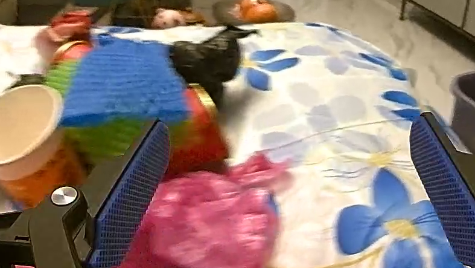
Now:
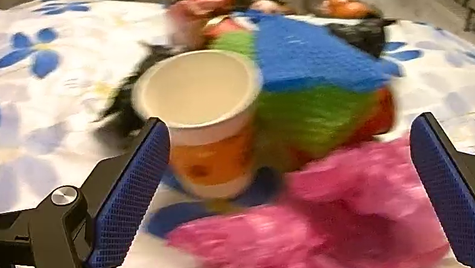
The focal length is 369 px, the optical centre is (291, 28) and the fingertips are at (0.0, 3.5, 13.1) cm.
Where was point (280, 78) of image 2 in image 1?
[77, 113]
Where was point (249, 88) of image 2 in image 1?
[49, 124]
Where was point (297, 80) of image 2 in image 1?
[93, 115]
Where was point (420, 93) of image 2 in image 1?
[282, 109]
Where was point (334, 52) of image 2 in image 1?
[145, 81]
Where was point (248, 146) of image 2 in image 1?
[66, 179]
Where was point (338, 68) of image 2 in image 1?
[140, 99]
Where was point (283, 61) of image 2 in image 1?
[86, 94]
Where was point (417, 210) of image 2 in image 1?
[210, 256]
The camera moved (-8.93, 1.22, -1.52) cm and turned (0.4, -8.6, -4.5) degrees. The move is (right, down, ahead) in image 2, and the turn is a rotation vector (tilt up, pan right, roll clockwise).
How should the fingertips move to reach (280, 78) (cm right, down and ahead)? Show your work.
In image 1: (77, 113)
Lens distortion: too large to triangulate
Depth: about 20.9 cm
Right of the camera = (x - centre x) * depth / focal length = (280 - 291) * 20.9 / 369 = -0.6 cm
Down from the camera = (y - centre y) * depth / focal length = (78 - 28) * 20.9 / 369 = 2.8 cm
From the fingertips = (right, down, depth) - fingertips = (-0.6, 2.8, 20.9) - (0.0, 3.5, 13.1) = (-0.6, -0.7, 7.8) cm
Would closing now pinch that exact spot? no
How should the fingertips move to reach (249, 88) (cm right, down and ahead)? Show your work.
In image 1: (49, 124)
Lens distortion: too large to triangulate
Depth: about 20.3 cm
Right of the camera = (x - centre x) * depth / focal length = (249 - 291) * 20.3 / 369 = -2.3 cm
Down from the camera = (y - centre y) * depth / focal length = (88 - 28) * 20.3 / 369 = 3.3 cm
From the fingertips = (right, down, depth) - fingertips = (-2.3, 3.3, 20.3) - (0.0, 3.5, 13.1) = (-2.3, -0.2, 7.2) cm
Would closing now pinch that exact spot? no
